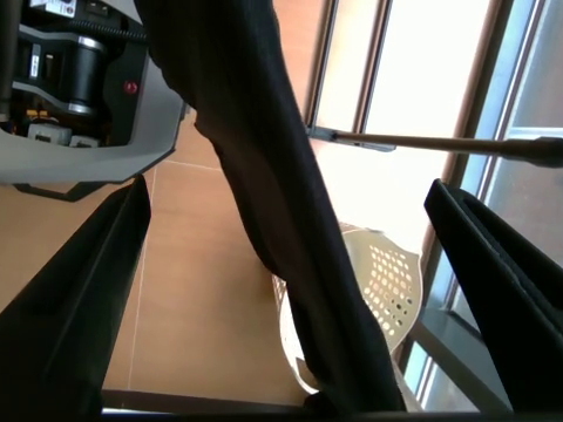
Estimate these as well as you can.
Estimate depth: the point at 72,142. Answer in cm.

about 88.8 cm

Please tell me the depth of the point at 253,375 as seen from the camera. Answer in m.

about 1.332 m

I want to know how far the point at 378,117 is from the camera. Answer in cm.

about 121.2 cm

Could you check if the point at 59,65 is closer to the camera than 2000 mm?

yes

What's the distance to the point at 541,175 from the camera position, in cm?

about 111.0 cm

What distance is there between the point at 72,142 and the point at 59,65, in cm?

about 17.9 cm

